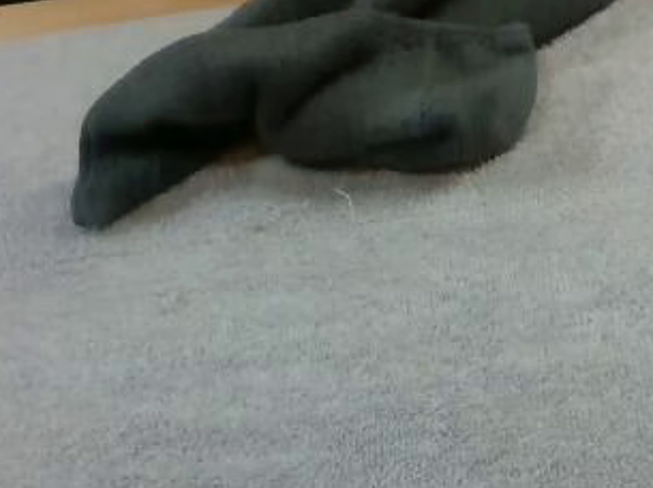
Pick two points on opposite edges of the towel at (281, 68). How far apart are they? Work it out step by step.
True size ≈ 23.7 cm
Endpoints: (96, 103), (603, 8)
Size in pixels = √((603 − 96)² + (103 − 8)²) = 516 px
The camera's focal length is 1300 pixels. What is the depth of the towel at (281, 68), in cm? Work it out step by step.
Depth = focal length × true size ÷ size in pixels = 1300 × 23.7 ÷ 516 = 59.7 cm
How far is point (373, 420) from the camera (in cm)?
44.8
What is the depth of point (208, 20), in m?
0.676
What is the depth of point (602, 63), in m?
0.585
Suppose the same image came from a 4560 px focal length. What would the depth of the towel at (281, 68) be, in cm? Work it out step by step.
Depth = focal length × true size ÷ size in pixels = 4560 × 23.7 ÷ 516 = 209.4 cm
